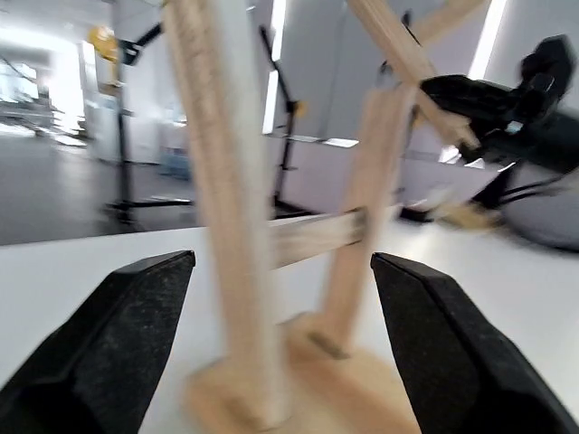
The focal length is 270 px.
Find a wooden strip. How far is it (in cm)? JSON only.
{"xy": [386, 110], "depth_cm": 19.8}
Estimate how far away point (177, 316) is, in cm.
8.7
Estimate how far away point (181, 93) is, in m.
0.116
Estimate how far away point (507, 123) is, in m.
0.223
